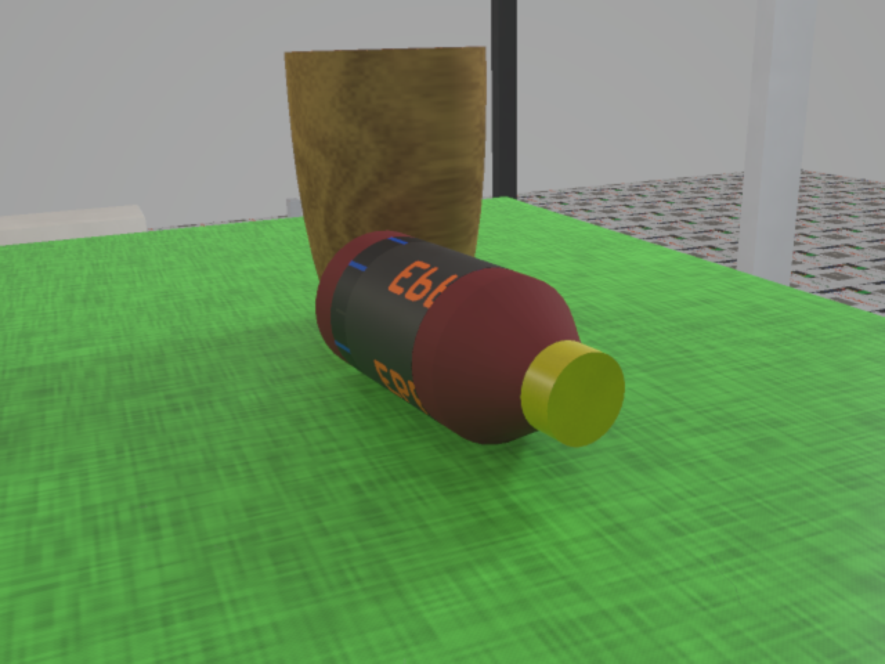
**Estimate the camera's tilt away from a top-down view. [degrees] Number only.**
72

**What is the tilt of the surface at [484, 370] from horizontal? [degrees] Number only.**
76

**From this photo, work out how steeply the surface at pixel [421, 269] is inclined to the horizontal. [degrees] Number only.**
24

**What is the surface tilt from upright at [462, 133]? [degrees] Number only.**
2

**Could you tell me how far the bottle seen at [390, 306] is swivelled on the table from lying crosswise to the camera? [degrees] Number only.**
59

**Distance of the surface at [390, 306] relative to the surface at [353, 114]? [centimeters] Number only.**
10

